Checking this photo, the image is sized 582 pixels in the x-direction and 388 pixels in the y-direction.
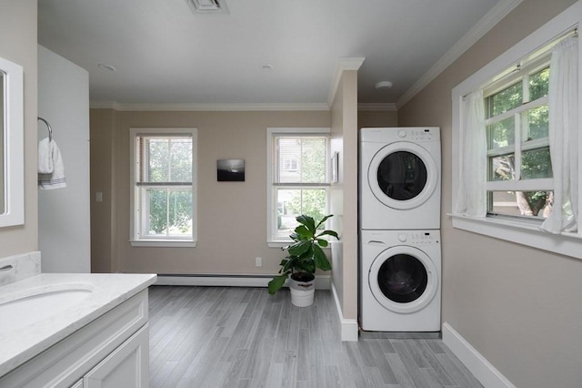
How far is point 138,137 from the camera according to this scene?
3473mm

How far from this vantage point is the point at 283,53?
85.0 inches

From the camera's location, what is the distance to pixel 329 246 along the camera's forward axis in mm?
3348

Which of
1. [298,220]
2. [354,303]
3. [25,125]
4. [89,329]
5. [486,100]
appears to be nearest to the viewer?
[89,329]

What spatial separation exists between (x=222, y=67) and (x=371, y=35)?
4.54 feet

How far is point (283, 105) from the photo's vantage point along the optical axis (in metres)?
3.38

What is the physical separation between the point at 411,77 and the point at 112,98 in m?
3.65

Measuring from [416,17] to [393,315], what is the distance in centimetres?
237

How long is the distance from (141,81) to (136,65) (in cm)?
39

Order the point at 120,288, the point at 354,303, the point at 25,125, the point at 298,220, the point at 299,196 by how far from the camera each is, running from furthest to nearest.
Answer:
the point at 299,196 → the point at 298,220 → the point at 354,303 → the point at 25,125 → the point at 120,288

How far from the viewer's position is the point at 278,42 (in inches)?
78.7

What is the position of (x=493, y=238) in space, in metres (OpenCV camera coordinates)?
(1.37, 0.30, 1.67)

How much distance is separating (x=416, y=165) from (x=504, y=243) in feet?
2.95

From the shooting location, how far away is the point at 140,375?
1.10 m

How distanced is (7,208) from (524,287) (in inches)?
107

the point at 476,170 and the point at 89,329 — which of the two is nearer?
the point at 89,329

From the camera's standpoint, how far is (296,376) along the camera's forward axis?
1.78 metres

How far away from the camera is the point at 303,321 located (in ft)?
8.23

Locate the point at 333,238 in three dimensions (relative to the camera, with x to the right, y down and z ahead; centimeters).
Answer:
(52, 55, 307)

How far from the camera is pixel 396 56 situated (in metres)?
2.21

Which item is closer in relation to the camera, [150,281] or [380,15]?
[150,281]

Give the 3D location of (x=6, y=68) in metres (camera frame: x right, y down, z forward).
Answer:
(-1.30, -0.57, 1.13)

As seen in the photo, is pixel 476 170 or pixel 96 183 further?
pixel 96 183
